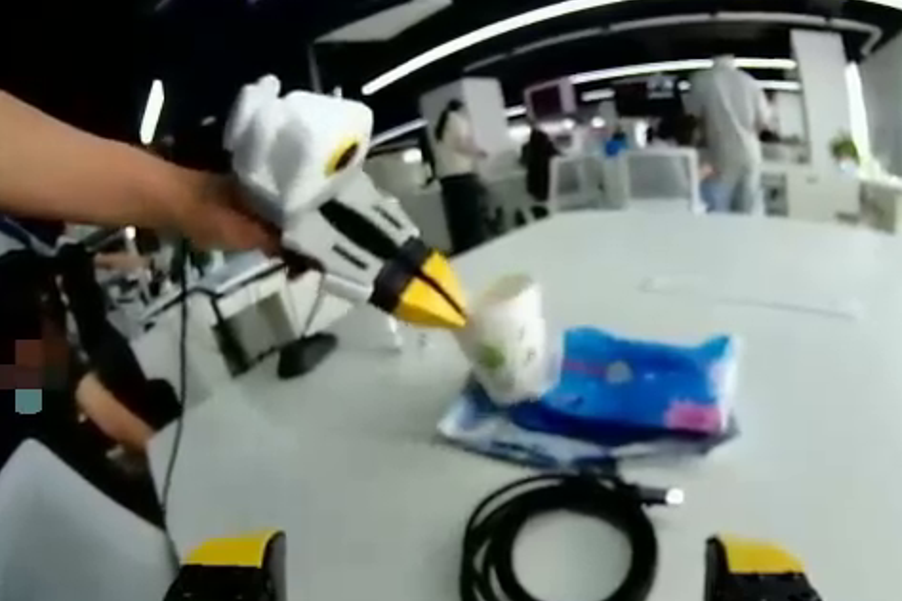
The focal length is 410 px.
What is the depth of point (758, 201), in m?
2.071
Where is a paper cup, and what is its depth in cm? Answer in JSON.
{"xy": [510, 344], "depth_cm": 27.6}
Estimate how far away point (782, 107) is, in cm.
341.6
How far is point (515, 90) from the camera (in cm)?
464.5
